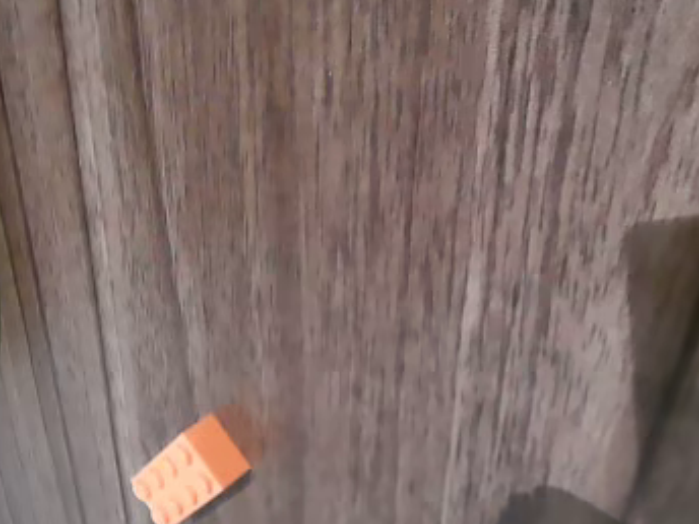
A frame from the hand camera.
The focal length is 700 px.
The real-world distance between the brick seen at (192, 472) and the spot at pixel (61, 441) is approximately 8.4 cm.
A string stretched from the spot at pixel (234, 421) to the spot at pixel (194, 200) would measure 5.6 cm.
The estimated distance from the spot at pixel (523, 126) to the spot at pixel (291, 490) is 10.4 cm.
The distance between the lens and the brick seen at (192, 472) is 16.9 cm.
